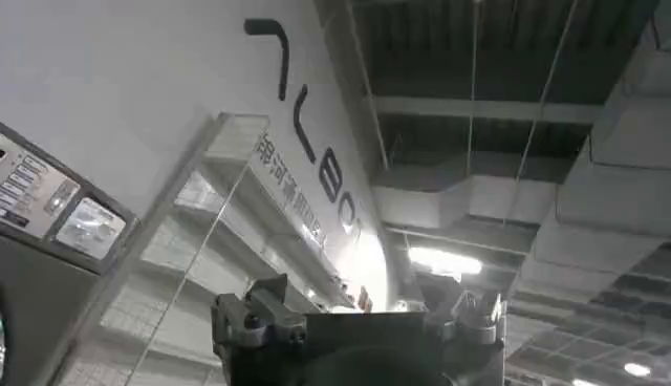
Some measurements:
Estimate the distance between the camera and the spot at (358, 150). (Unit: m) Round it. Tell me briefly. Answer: Somewhere near 4.4 m.
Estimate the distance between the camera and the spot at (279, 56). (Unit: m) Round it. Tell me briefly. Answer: Somewhere near 2.6 m.
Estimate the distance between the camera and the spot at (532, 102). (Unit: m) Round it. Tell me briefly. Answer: Somewhere near 3.6 m.
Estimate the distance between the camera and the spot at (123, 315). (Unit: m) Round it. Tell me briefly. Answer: Somewhere near 1.6 m.
